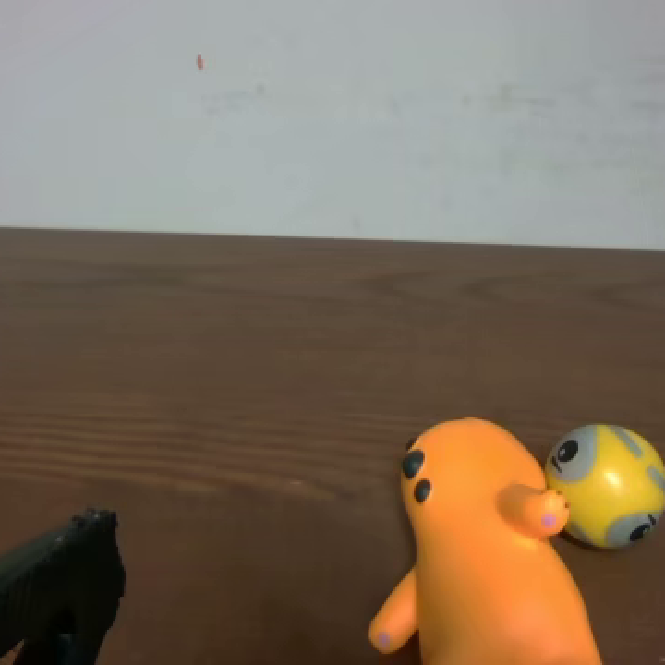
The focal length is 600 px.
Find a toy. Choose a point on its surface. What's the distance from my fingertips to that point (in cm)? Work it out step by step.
Where the fingertips would meet: pixel (391, 546), depth ≈ 9.5 cm
Toy: pixel (604, 468), depth ≈ 28.1 cm
Ahead = object depth − fingertip depth = 28.1 − 9.5 = 18.6 cm
Right of the fingertips ≈ 9.8 cm
Down from the fingertips ≈ 2.9 cm
Total distance = √(ahead² + right² + down²) = √(18.6² + 9.8² + 2.9²) = 21.2 cm
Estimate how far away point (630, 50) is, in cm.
51.3
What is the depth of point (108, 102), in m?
0.548
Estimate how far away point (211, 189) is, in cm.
59.1
